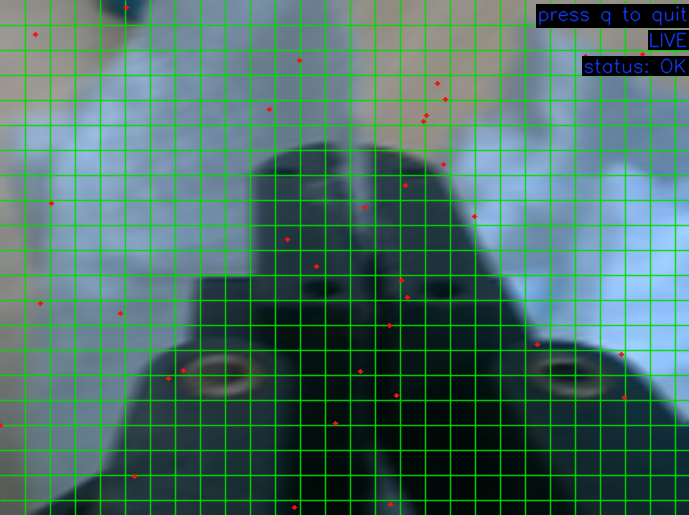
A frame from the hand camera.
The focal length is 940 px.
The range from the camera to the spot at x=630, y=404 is 0.072 metres.
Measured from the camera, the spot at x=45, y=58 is 0.246 metres away.
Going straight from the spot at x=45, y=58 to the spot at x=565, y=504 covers 0.218 metres.
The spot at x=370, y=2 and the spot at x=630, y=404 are 0.236 metres apart.
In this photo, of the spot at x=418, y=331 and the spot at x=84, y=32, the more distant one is the spot at x=84, y=32.
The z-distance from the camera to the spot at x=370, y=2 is 0.290 metres.
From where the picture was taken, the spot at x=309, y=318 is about 0.081 metres away.
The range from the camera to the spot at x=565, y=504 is 0.063 metres.
